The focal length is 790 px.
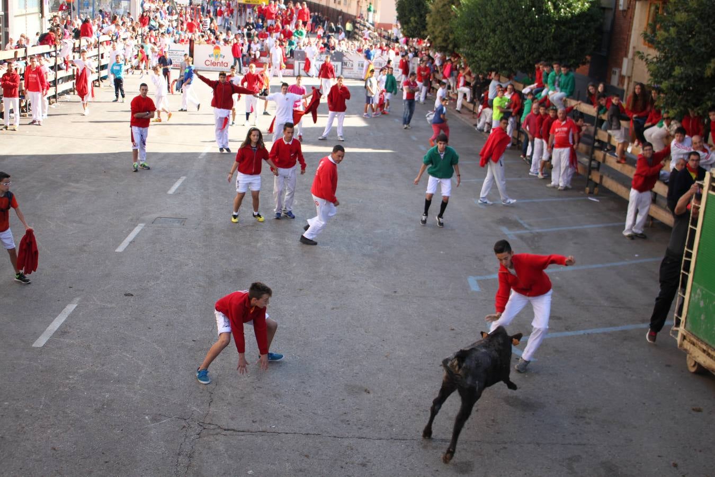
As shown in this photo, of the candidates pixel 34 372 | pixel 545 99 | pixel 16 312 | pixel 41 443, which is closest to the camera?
pixel 41 443

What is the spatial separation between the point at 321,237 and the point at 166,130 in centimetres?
1162

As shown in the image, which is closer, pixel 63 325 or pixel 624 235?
pixel 63 325

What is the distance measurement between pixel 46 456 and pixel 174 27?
4850cm

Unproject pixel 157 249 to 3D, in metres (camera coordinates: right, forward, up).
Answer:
(-3.20, 12.62, -0.18)

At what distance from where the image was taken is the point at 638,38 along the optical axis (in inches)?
978

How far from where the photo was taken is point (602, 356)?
9.70m

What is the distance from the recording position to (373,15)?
2539 inches

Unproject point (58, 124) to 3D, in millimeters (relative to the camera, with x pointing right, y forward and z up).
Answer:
(-8958, 23656, 3404)

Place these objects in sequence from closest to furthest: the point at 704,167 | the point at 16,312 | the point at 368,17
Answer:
the point at 16,312, the point at 704,167, the point at 368,17

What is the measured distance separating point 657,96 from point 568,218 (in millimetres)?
3025

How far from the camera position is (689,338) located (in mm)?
9297

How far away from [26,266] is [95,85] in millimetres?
24311

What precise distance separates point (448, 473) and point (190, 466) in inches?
89.3

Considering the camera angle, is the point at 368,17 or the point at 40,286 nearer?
the point at 40,286

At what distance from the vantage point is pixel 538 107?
20125 mm

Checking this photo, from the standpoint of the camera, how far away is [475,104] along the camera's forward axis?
30.6m

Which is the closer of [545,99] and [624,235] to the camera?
[624,235]

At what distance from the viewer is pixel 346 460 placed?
281 inches

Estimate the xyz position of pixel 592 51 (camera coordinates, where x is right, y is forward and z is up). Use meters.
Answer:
(8.01, 26.91, 6.36)

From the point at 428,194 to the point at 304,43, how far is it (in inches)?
1258

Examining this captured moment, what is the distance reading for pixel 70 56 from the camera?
29141 mm

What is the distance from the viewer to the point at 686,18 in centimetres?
1448
